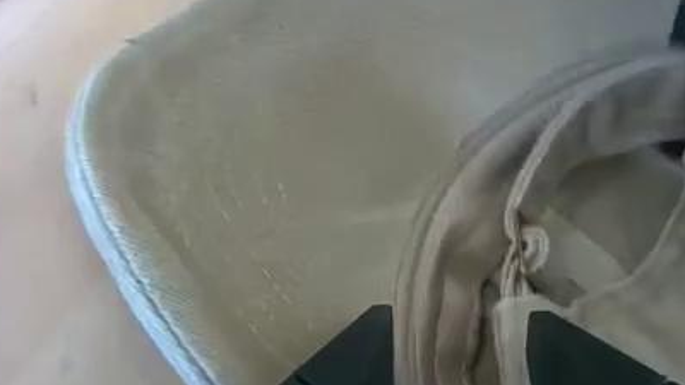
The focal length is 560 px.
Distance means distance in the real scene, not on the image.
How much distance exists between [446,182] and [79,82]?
90 millimetres

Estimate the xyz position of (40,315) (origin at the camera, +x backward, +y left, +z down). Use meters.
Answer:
(-0.120, 0.061, 0.026)

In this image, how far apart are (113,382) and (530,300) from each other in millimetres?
92

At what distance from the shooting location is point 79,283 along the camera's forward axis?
124 mm

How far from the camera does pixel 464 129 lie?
0.155 meters

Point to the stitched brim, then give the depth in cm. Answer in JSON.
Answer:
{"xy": [139, 266], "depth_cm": 11.8}

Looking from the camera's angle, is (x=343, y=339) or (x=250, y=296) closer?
(x=343, y=339)

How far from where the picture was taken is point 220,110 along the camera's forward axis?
141 millimetres

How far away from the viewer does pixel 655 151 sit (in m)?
0.155

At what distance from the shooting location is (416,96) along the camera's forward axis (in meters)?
0.157

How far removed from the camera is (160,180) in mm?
129

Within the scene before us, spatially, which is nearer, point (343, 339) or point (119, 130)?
point (343, 339)

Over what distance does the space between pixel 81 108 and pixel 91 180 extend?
17 millimetres

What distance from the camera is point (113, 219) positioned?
0.120 metres

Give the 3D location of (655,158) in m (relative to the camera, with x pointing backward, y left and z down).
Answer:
(-0.154, -0.092, -0.010)

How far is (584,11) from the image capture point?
0.175 metres

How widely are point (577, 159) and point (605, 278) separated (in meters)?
0.034
